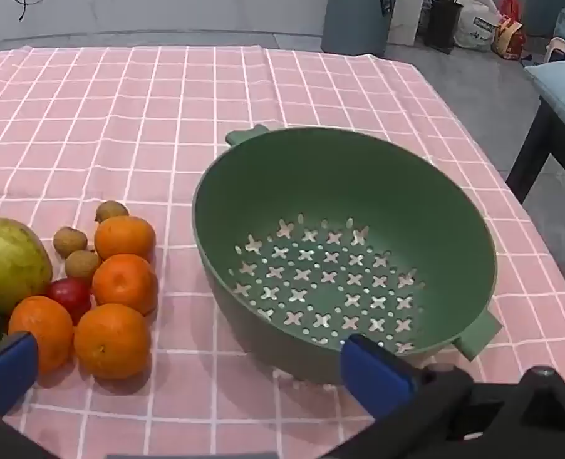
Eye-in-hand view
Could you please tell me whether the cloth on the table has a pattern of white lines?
Yes, the cloth has a grid of white lines on it.

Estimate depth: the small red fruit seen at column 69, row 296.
About 11.2 inches from the camera.

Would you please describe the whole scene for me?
A table is covered with a pink checked cloth, with a large green colander standing empty on it. To the left is a group of fruit, including several orange ones, a red one, a larger green one and some small brown ones. Dark gripper parts with blue pads show along the bottom, and a grey floor is visible behind the table.

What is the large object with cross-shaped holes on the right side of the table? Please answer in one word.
Colander

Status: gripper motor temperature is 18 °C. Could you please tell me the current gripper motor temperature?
The gripper motor temperature is 18 °C.

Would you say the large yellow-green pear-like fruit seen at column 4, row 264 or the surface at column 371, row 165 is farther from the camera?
The surface at column 371, row 165 is deeper.

